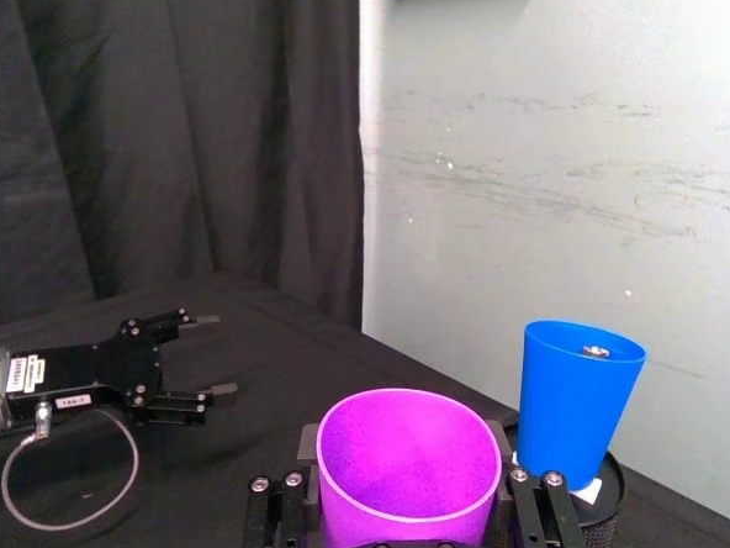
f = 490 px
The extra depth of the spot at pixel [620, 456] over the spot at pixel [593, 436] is 489 mm.
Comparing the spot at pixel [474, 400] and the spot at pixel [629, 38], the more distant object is the spot at pixel [629, 38].
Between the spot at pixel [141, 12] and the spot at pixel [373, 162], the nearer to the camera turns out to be the spot at pixel [141, 12].
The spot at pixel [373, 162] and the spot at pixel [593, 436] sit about 788 mm from each other.
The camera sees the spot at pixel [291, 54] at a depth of 830 mm.
